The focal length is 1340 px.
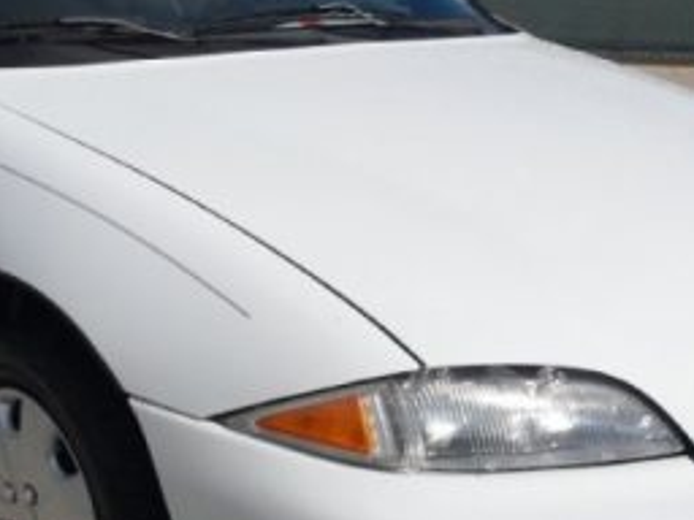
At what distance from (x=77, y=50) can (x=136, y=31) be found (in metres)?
0.18

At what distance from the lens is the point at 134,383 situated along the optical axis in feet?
6.77

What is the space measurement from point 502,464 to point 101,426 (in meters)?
0.66

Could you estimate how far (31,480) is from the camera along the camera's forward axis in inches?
94.0

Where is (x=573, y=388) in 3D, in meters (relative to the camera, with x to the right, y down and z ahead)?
(0.33, 0.19, 2.00)

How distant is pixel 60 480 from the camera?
2.31 metres

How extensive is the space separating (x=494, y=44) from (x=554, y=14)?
7.67m

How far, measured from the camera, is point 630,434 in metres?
2.01

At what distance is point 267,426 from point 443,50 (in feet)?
4.86

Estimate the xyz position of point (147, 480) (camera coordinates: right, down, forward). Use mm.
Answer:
(-323, 358, 2131)

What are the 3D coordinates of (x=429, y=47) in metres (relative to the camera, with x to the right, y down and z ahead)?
(0.19, -0.49, 3.20)

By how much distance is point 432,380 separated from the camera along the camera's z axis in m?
1.95

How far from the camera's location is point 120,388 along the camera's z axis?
2.10 metres

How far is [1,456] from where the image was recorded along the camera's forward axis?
96.8 inches

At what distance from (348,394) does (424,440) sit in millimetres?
129

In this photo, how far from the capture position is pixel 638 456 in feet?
6.57

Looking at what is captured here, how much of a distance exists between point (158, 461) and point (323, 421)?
30 centimetres

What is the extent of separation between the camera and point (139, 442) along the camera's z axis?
7.04ft
